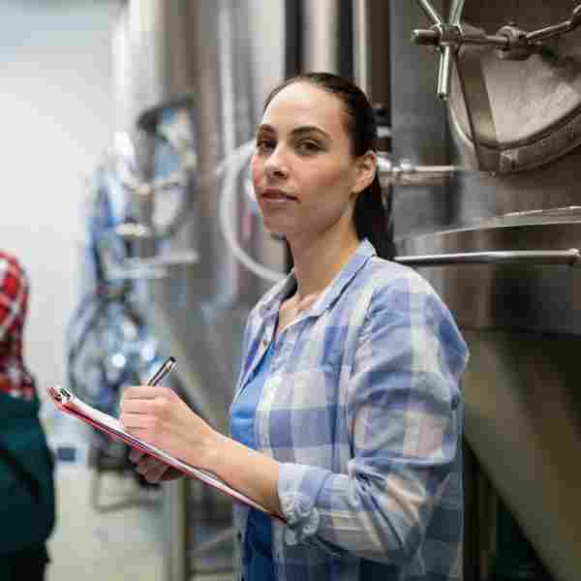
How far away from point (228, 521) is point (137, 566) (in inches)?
21.5

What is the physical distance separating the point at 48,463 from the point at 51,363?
8.69 feet

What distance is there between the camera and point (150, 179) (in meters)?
2.13

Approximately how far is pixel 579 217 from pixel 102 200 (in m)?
2.97

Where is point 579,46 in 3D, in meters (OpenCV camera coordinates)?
(0.27, -0.23, 0.76)

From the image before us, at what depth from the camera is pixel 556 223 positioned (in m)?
0.74

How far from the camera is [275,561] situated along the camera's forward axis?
78 cm

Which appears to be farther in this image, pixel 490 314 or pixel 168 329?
pixel 168 329

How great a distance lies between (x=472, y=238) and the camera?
0.86 meters

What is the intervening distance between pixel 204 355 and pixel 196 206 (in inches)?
15.1

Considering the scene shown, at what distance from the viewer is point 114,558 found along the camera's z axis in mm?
2574

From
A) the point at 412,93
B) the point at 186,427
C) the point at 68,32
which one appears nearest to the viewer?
the point at 186,427

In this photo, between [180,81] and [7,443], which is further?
[180,81]

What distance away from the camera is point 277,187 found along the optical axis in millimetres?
793

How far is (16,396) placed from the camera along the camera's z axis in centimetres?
158

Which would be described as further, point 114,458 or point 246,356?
point 114,458

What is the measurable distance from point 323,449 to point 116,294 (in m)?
2.88

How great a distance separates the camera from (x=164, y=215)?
2.06 m

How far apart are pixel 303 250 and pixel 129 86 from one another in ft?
5.09

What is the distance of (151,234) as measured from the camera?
2.16 m

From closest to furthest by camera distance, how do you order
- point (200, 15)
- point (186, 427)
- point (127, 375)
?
point (186, 427)
point (200, 15)
point (127, 375)

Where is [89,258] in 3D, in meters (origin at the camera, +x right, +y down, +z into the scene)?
(-0.99, -0.16, 3.99)

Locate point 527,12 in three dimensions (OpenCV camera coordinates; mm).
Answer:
(247, -291, 848)
